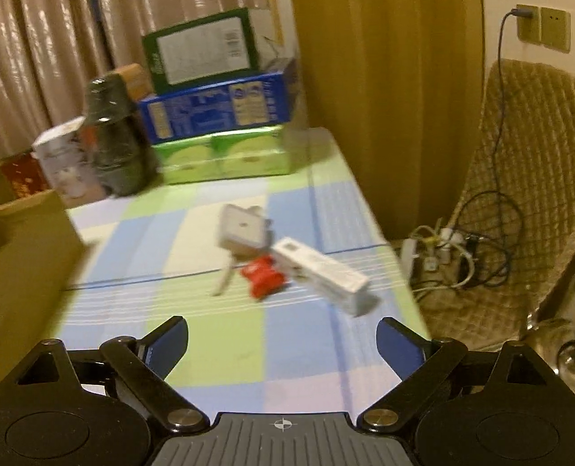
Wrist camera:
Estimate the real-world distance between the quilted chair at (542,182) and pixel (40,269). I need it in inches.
35.7 inches
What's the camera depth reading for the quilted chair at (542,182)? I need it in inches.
20.8 inches
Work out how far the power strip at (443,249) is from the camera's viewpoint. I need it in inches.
31.6 inches
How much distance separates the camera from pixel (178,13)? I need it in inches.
49.4 inches
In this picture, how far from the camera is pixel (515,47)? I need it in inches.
22.1 inches
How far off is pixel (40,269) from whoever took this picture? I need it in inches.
15.7 inches
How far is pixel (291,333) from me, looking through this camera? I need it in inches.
13.3 inches
